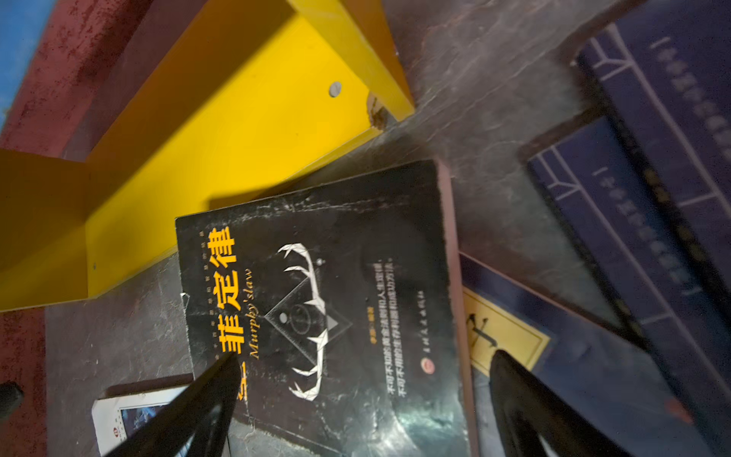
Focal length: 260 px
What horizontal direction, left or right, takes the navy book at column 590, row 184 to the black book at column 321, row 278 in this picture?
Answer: Left.
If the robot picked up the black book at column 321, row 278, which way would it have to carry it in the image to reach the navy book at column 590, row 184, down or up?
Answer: Up.
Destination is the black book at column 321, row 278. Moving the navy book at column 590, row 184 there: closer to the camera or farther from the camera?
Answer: Farther.
